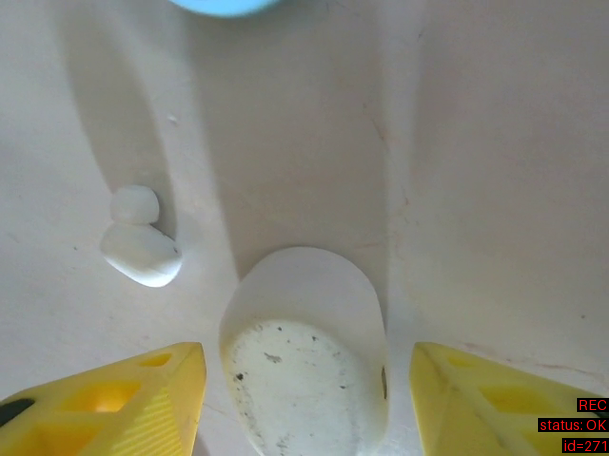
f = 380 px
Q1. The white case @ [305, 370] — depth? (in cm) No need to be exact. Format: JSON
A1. {"result_cm": 8}

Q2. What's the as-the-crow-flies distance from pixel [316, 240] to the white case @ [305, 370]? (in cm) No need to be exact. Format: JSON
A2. {"result_cm": 3}

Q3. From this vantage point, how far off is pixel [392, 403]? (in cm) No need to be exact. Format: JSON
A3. {"result_cm": 12}

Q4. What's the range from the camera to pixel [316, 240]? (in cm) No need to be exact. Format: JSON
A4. {"result_cm": 10}

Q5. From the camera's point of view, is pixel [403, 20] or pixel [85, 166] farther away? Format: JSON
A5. {"result": "pixel [85, 166]"}

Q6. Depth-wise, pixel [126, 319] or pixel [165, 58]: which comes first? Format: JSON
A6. {"result": "pixel [165, 58]"}

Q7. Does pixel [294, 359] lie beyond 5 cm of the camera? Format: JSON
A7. {"result": true}

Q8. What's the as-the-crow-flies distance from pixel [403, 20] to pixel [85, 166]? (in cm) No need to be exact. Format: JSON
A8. {"result_cm": 9}

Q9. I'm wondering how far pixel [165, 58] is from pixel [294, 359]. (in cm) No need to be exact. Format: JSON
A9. {"result_cm": 8}

